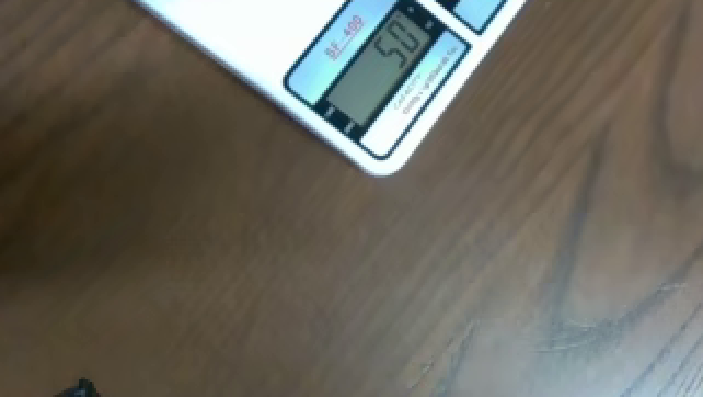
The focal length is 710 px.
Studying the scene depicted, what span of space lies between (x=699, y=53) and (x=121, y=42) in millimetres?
273

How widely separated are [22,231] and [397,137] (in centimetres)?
16.0

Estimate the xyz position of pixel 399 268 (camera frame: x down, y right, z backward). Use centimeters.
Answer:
(3.1, 2.2, -31.6)

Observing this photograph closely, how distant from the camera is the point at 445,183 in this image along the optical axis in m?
0.321

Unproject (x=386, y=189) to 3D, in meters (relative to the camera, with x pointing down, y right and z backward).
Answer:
(-0.004, 0.017, -0.321)

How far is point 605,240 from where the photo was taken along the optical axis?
319 mm

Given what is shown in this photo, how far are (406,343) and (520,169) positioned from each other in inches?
3.70

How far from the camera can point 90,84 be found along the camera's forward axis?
0.325 metres

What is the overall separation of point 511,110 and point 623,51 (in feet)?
0.214

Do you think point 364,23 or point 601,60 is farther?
point 601,60

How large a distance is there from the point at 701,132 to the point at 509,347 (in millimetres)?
142

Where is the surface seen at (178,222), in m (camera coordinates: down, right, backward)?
(0.010, -0.072, -0.317)

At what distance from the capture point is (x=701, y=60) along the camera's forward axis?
0.333 m

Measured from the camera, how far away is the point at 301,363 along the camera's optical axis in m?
0.309

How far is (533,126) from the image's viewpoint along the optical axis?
12.83 inches

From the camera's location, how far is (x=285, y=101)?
304 mm

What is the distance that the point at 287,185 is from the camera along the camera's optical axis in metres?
0.320

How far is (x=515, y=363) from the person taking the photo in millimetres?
311

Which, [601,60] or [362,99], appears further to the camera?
[601,60]

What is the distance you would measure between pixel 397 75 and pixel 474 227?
76mm
